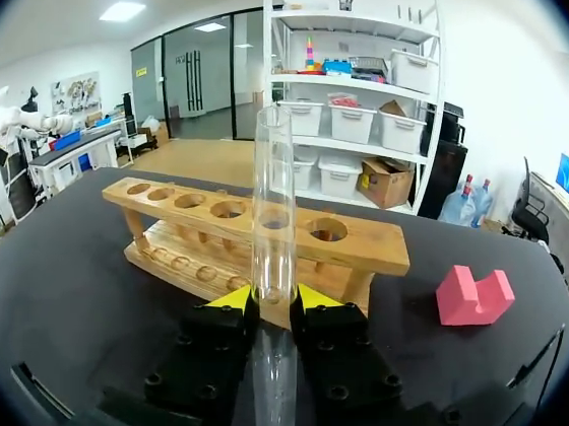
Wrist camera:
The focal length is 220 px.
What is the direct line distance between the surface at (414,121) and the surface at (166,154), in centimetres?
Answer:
311.9 centimetres
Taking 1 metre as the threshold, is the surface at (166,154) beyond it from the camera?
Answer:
yes
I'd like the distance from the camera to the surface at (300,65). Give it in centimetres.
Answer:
145.7 centimetres
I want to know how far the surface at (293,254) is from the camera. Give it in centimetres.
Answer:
10.2 centimetres
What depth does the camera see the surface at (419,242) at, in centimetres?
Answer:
23.1 centimetres
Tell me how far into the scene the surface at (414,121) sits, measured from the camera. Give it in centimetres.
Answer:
102.1 centimetres
